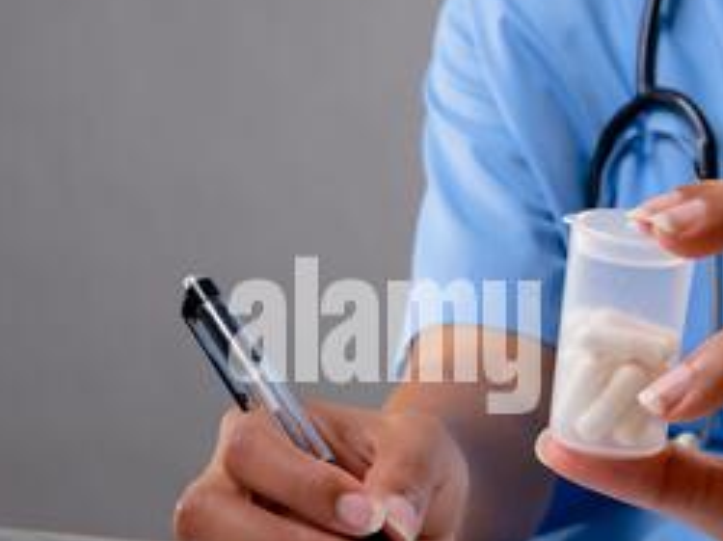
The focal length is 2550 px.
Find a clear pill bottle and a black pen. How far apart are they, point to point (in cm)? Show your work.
Clear pill bottle: at (617, 334), depth ≈ 70.5 cm
Black pen: at (284, 412), depth ≈ 81.6 cm
Gap across the image ≈ 9.9 cm
Depth gap = 81.6 - 70.5 = 11.1 cm
Distance = √(gap across the image² + depth gap²) = √(9.9² + 11.1²) = 14.9 cm
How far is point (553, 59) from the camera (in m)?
1.098
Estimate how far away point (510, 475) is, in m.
1.033
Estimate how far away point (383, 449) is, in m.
0.851
